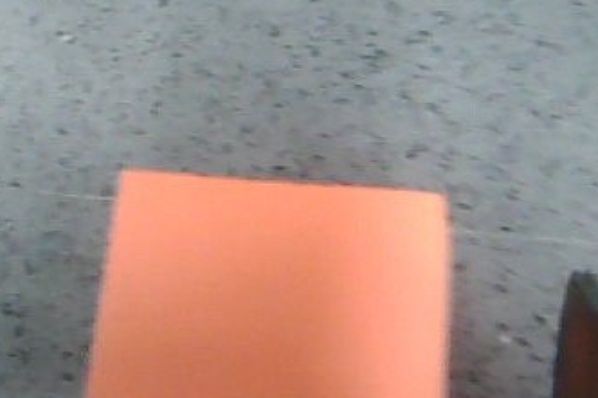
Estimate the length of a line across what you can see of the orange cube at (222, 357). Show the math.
Actual size ≈ 6.0 cm
Edges: (96, 339), (445, 391)
Size in the image = √((445 − 96)² + (391 − 339)²) = 353 px
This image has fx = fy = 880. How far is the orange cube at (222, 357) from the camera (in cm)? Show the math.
Distance from the camera = focal length × actual size / size in the image = 880 × 6.0 / 353 = 15.0 cm
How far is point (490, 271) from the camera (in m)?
0.202
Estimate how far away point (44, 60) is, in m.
0.248
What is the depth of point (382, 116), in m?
0.219
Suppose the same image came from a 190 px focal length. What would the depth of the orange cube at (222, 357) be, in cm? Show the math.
Distance from the camera = focal length × actual size / size in the image = 190 × 6.0 / 353 = 3.2 cm
